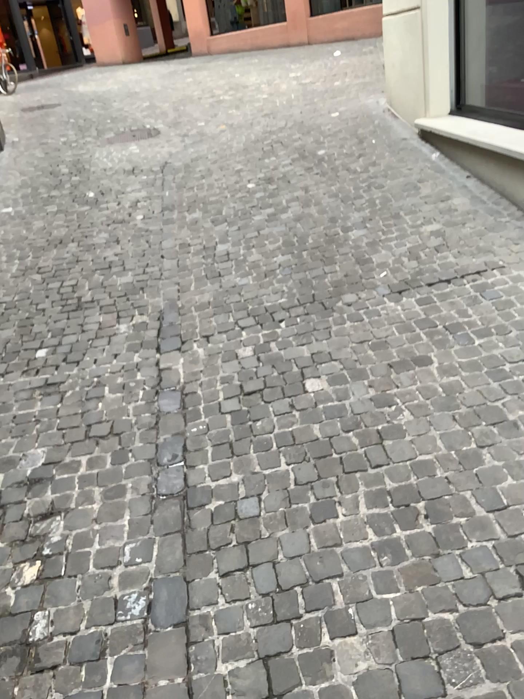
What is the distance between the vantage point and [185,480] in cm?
227

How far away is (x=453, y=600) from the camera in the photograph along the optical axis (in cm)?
166

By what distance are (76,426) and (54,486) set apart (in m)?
0.37

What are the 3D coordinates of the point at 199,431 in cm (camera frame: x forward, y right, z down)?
(250, -26, 38)

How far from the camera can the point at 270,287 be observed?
355cm

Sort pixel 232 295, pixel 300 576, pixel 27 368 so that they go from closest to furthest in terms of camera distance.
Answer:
pixel 300 576
pixel 27 368
pixel 232 295

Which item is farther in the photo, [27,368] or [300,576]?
[27,368]

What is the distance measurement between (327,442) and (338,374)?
0.44 m

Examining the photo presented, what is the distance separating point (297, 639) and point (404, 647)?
29 cm

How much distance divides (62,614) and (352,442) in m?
1.16

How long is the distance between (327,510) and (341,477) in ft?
0.52

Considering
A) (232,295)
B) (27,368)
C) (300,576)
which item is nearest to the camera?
(300,576)

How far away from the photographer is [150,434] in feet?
8.34

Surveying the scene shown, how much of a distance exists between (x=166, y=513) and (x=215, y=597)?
0.42 m

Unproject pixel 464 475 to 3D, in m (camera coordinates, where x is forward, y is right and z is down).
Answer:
(2.04, 0.71, 0.46)

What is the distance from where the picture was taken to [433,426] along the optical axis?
227cm

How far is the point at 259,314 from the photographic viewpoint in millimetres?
3285

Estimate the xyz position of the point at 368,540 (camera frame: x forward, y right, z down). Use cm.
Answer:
(188, 35, 64)

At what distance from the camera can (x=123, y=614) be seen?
5.87 ft

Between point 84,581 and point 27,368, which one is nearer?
point 84,581

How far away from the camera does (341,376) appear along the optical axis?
8.68 feet

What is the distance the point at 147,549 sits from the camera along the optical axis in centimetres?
201
